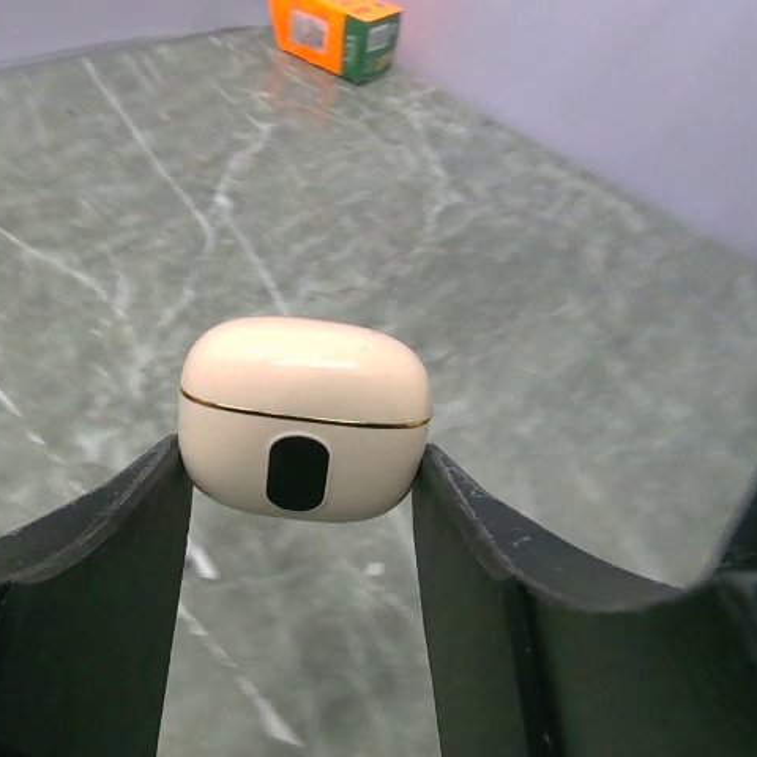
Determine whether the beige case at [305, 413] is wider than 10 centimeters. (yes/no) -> no
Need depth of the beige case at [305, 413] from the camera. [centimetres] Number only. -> 12.2
